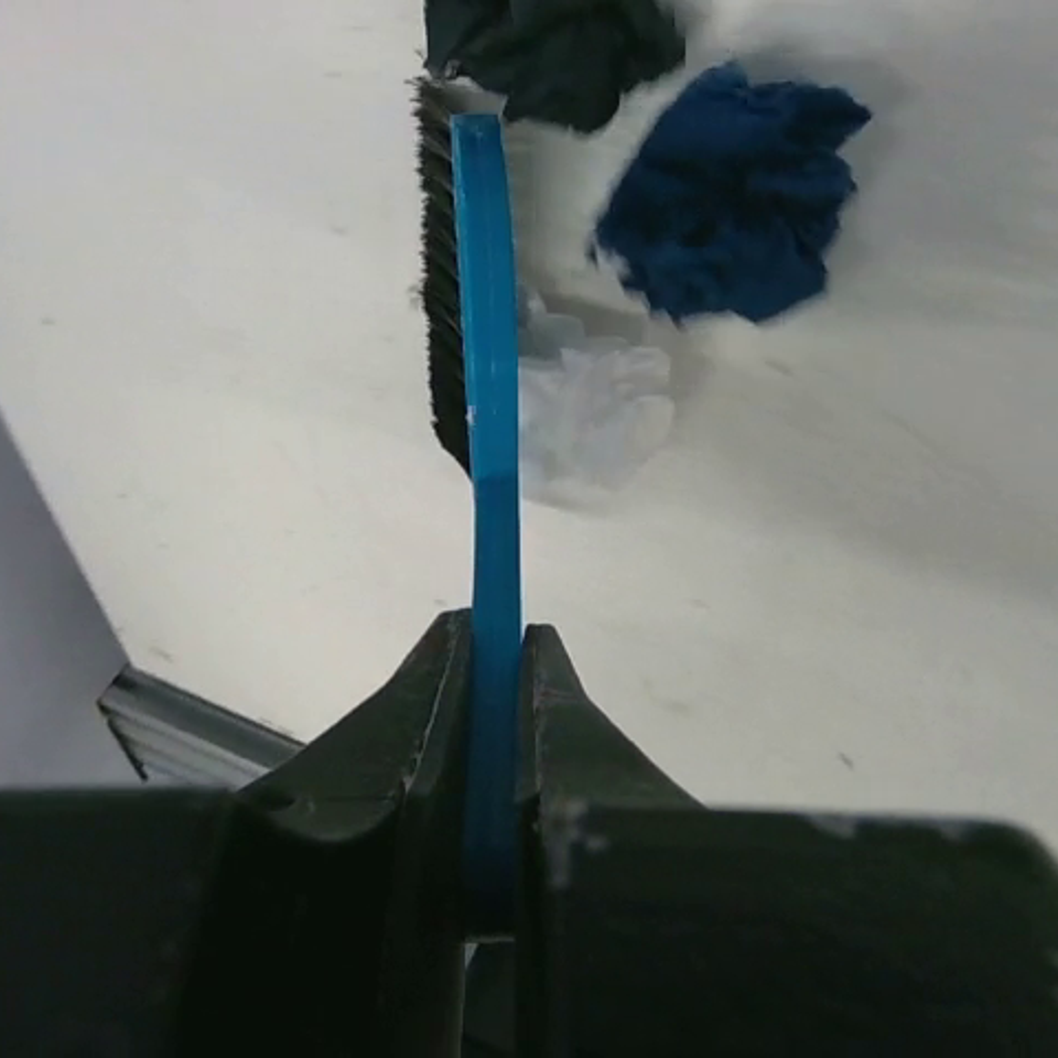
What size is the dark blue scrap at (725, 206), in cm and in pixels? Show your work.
Real size ~ 4.3 cm
Endpoints: (691, 317), (763, 84)
Apparent size = sqrt((763 - 691)**2 + (317 - 84)**2) = 244 px
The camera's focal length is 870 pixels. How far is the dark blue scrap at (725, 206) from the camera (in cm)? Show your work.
Distance from the camera = focal length * real size / apparent size = 870 * 4.3 / 244 = 15.3 cm
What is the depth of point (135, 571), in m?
0.381
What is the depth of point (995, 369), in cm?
16.7
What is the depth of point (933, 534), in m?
0.197
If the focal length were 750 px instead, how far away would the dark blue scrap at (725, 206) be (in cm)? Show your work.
Distance from the camera = focal length * real size / apparent size = 750 * 4.3 / 244 = 13.2 cm
